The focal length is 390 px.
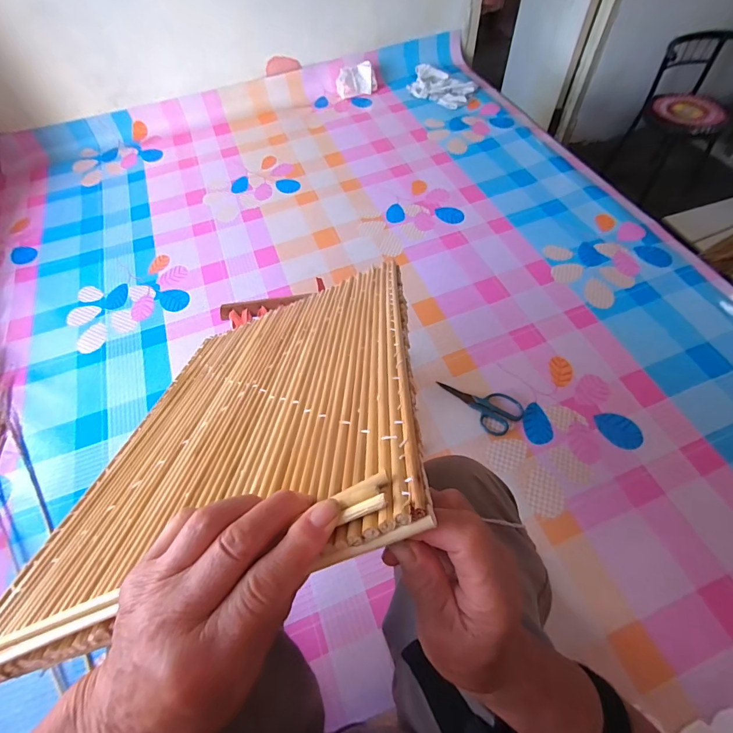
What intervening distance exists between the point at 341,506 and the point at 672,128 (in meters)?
2.40

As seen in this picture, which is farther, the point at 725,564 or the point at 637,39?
the point at 637,39

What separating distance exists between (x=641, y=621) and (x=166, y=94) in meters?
1.79

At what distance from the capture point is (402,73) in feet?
4.72

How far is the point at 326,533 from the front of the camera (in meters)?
0.18

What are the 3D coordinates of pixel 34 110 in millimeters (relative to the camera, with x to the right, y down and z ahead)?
(-1039, -799, 1216)

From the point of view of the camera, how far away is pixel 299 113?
1.40 m

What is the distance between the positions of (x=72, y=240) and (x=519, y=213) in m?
1.26

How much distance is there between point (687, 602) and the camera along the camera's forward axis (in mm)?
611

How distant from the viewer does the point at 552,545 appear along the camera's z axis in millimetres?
668

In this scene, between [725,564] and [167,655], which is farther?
[725,564]

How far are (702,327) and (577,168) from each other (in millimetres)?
578

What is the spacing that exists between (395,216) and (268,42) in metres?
0.80

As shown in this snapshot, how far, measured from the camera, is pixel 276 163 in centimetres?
126.1

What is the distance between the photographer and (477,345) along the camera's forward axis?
35.04 inches

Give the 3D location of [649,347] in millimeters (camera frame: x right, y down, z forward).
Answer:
(607, -42, 834)

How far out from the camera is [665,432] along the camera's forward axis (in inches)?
29.17

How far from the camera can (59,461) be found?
31.43 inches

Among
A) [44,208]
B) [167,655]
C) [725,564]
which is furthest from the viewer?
[44,208]

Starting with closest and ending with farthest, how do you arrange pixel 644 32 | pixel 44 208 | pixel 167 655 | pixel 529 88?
pixel 167 655 → pixel 44 208 → pixel 644 32 → pixel 529 88

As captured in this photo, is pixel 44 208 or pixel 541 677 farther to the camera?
pixel 44 208

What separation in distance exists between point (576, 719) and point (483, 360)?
68.4cm

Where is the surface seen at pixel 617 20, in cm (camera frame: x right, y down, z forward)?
(99.0, -136.5, 153.5)
